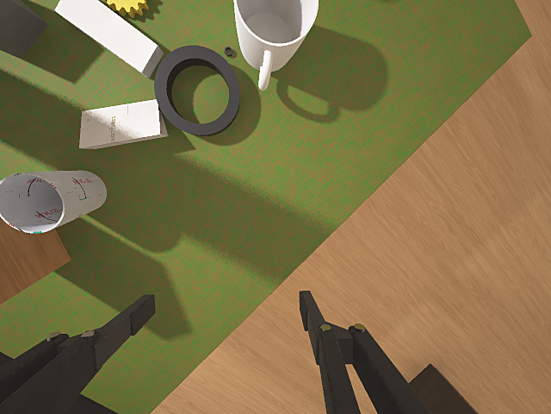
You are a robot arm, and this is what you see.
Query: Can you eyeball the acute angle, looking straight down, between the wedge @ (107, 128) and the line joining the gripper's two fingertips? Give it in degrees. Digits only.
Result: 10
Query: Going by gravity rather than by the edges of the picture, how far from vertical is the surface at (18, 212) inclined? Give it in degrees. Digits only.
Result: 1
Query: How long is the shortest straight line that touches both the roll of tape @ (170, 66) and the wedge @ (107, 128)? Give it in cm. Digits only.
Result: 0.4
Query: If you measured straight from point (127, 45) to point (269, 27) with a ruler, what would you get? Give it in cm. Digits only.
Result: 17.4
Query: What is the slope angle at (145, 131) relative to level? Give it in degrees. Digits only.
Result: 34
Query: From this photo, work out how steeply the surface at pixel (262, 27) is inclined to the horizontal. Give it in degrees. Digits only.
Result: 0
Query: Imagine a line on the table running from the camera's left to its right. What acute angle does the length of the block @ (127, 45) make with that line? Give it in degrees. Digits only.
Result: 35
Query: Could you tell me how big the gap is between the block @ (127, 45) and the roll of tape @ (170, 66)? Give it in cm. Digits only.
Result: 1.2
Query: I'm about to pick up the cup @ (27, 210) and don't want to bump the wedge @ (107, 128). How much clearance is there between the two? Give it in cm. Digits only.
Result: 3.0
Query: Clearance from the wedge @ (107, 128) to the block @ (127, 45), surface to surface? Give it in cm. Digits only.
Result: 2.5
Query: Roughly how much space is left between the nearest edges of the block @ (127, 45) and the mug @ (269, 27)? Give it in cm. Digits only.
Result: 9.5
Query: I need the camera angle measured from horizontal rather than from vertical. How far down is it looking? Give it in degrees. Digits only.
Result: 75
